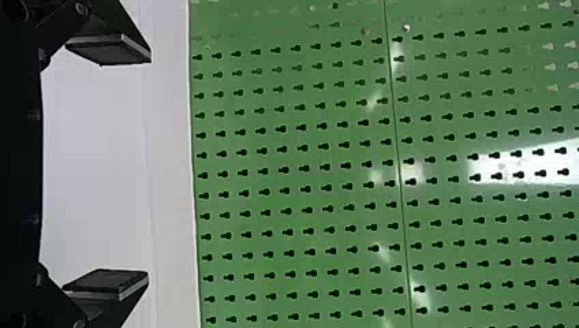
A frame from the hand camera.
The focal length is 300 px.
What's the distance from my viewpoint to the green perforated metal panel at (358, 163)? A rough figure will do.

approx. 0.71 metres

